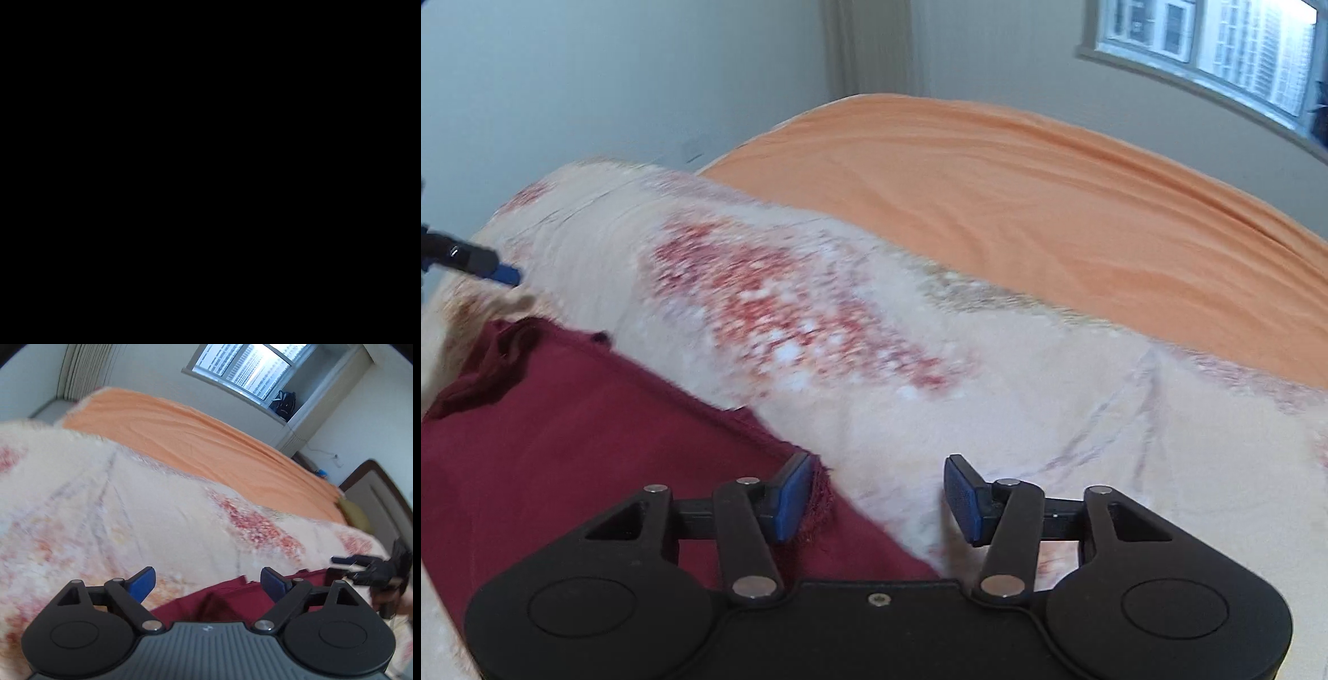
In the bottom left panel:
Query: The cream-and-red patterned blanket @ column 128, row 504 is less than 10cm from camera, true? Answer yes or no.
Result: No.
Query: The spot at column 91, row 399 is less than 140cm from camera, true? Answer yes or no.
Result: Yes.
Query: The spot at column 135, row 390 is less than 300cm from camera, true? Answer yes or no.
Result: Yes.
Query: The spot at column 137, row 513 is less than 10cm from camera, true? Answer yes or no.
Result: No.
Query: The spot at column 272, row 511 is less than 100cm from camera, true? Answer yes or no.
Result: Yes.
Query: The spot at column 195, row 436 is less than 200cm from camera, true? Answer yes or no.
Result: Yes.
